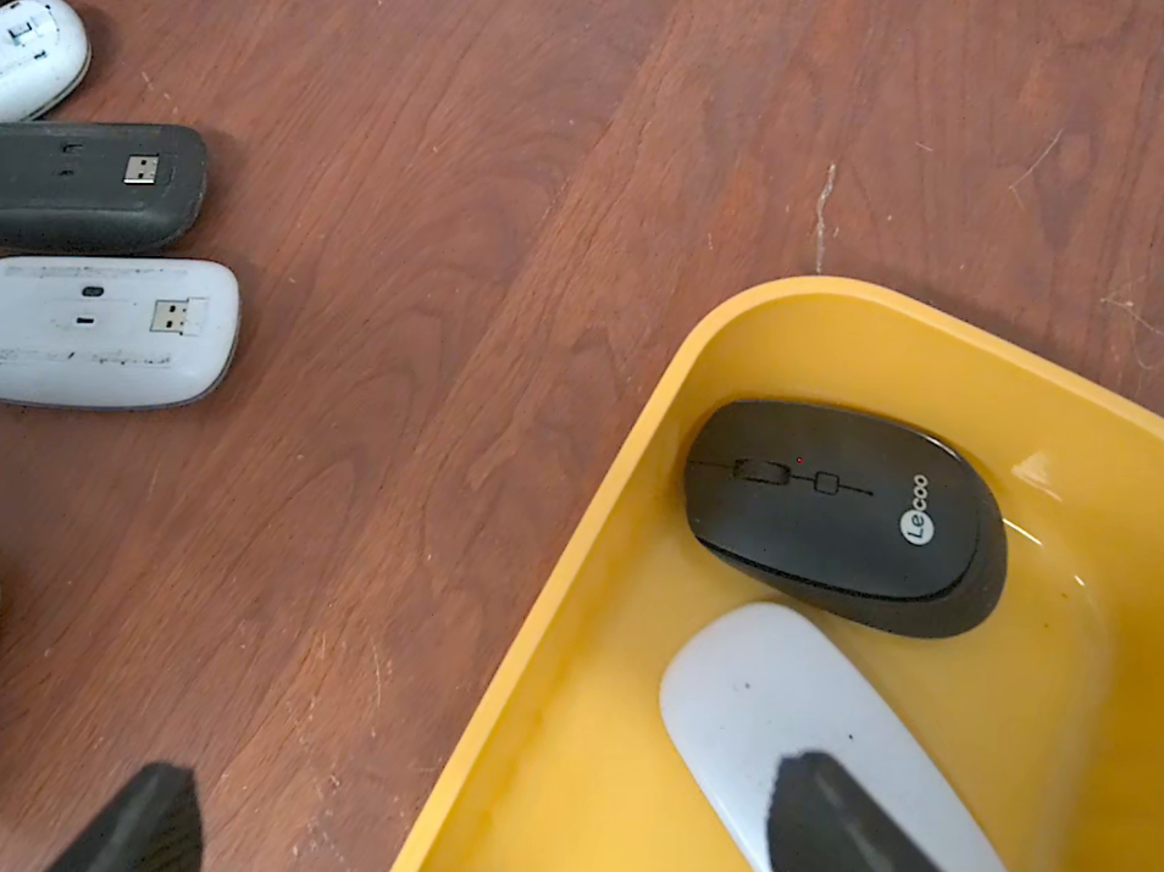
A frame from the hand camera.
(1) Splitting the photo down the middle, which half would be safe to throw away if the matte black plastic mouse is needed, right or left?
Solution: left
(2) Would a gripper starting at the right edge of the image have less or more risk of hitting the matte black plastic mouse than one at the left edge?
Solution: more
